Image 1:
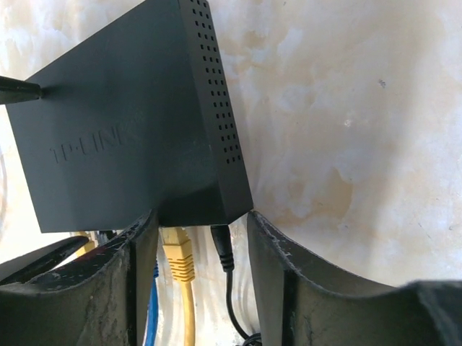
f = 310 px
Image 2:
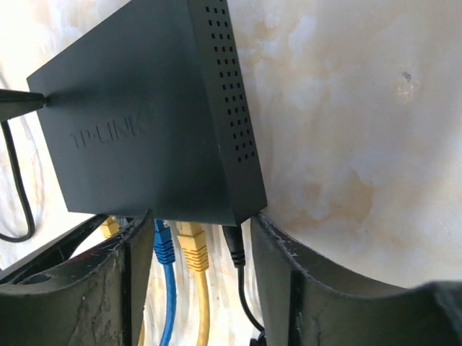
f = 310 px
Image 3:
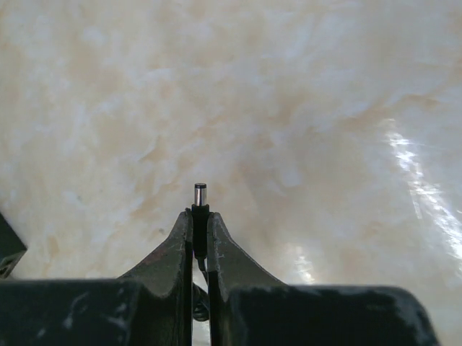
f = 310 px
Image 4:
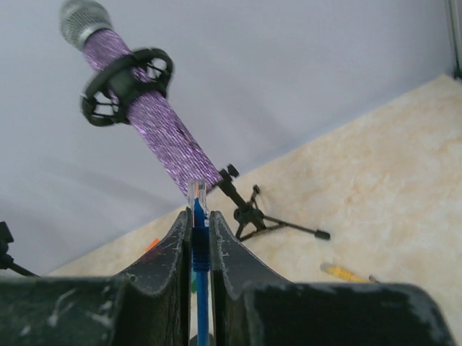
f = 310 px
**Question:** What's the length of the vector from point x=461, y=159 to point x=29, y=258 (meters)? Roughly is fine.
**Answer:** Estimated: 0.98 meters.

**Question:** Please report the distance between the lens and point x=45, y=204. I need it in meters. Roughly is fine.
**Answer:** Around 0.71 meters.

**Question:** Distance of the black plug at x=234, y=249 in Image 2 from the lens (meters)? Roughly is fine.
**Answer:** About 0.14 meters from the camera.

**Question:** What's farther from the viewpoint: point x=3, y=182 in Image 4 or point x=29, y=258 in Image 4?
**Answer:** Looks like point x=29, y=258 in Image 4.

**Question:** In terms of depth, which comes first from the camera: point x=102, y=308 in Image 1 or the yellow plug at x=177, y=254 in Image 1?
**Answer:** That would be point x=102, y=308 in Image 1.

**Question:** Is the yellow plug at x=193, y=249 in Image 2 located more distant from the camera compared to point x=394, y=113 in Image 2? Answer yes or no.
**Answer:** yes

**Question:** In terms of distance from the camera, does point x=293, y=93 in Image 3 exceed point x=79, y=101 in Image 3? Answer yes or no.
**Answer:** no

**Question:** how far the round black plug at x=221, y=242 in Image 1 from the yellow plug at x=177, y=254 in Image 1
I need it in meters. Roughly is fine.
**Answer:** Somewhere around 0.03 meters.

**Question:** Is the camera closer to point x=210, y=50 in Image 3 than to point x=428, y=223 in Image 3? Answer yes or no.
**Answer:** no

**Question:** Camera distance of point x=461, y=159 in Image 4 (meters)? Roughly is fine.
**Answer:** It's 0.45 meters away.

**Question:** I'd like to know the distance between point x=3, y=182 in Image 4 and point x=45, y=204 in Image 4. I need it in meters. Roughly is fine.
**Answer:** Roughly 0.10 meters.

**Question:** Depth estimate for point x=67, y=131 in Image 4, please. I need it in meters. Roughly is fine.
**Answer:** I'd estimate 0.59 meters.

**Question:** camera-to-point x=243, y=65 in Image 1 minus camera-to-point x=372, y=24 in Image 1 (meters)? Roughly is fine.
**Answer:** The gap is 0.03 meters.

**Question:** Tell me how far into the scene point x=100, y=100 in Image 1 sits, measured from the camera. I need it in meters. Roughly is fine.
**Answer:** Close to 0.15 meters.

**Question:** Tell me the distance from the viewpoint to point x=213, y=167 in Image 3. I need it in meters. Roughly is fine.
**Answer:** Approximately 0.22 meters.

